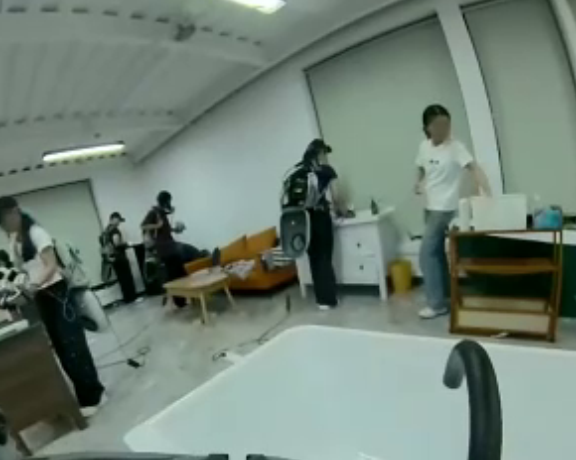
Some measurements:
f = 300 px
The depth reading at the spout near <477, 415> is 0.17 m.
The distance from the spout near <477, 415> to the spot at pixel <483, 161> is 2.90 m.
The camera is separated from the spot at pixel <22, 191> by 3.87 m.
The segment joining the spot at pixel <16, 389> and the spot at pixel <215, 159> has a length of 3.72 m.
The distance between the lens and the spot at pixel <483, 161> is 2.51 m.
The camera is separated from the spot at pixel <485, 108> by 2.44 m.
